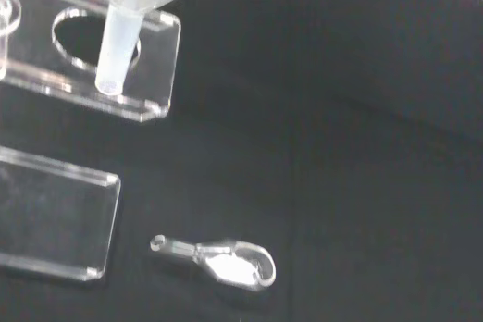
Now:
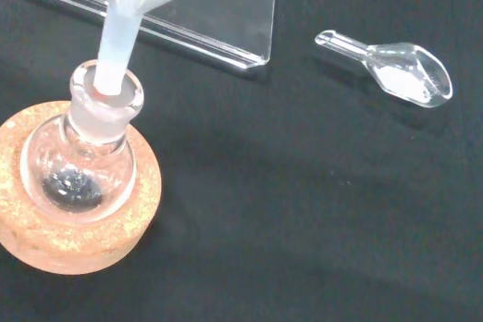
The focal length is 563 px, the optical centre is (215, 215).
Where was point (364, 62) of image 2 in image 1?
[194, 259]
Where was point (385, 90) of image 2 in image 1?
[217, 279]
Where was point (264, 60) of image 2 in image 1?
[100, 272]
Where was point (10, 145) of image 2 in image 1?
out of view
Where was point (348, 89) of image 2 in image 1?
[181, 282]
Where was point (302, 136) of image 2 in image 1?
out of view
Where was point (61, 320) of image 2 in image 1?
out of view
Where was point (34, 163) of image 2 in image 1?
out of view
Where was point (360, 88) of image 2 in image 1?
[193, 279]
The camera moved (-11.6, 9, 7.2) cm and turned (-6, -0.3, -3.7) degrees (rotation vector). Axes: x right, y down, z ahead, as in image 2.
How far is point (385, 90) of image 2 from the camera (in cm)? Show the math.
Match in image 1: (217, 279)
Lens distortion: small
Corrected for the turn = (217, 279) rotated by (6, 0.3, 3.7) degrees = (218, 220)
Shift in x = 218 − 385 = -167 px
Pixels from centre = 218 − 215 = 3 px
Depth = (focal length × move right − pixels from centre × move ahead) / shift = (563 × (-11.6) − 3 × 7.2) / (-167) = (-6530.8 − 21.6) / (-167) = -6552.4 / (-167) = 39.2 cm
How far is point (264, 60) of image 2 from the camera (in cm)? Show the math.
Match in image 1: (100, 272)
Lens distortion: small
Corrected for the turn = (100, 272) rotated by (6, 0.3, 3.7) degrees = (102, 205)
Shift in x = 102 − 264 = -162 px
Pixels from centre = 102 − 215 = -113 px
Depth = (focal length × move right − pixels from centre × move ahead) / shift = (563 × (-11.6) − (-113) × 7.2) / (-162) = (-6530.8 − (-813.6)) / (-162) = -5717.2 / (-162) = 35.3 cm
